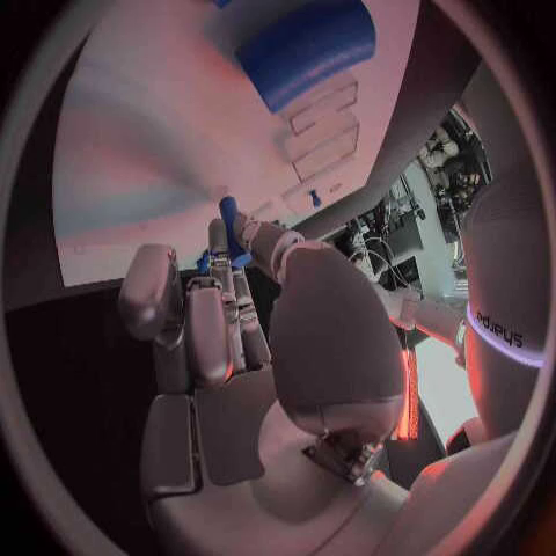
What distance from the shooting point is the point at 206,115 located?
0.229 ft

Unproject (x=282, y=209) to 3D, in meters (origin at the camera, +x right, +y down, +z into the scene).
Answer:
(0.013, -0.089, 0.242)

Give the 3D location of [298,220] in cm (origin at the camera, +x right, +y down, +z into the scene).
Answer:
(5.6, -10.5, 34.7)

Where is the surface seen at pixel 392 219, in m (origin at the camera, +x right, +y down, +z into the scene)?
(1.261, -0.498, 1.339)

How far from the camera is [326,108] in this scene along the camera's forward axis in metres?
0.082

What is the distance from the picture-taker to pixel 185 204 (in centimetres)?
13.1

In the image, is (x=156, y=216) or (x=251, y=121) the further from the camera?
(x=156, y=216)

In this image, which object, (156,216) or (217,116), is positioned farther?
(156,216)

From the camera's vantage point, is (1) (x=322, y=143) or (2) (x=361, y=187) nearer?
(1) (x=322, y=143)

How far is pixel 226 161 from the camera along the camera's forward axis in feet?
0.368

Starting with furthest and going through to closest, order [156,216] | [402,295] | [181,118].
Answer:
[402,295] > [156,216] > [181,118]

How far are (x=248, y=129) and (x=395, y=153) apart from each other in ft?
0.936

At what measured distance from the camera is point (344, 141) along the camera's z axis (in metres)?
0.115

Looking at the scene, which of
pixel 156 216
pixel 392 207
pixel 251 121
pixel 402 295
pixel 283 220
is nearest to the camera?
pixel 251 121

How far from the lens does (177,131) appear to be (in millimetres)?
69

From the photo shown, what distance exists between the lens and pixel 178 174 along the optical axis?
97 millimetres

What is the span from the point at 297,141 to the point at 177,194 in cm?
10.7

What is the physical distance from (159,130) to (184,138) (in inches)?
0.70

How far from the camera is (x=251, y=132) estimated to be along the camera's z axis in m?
0.097

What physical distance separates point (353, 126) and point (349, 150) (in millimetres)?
31

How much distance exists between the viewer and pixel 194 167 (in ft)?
0.329

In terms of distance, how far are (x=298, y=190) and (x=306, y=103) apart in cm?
12.1

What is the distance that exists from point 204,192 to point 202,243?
11.1 centimetres
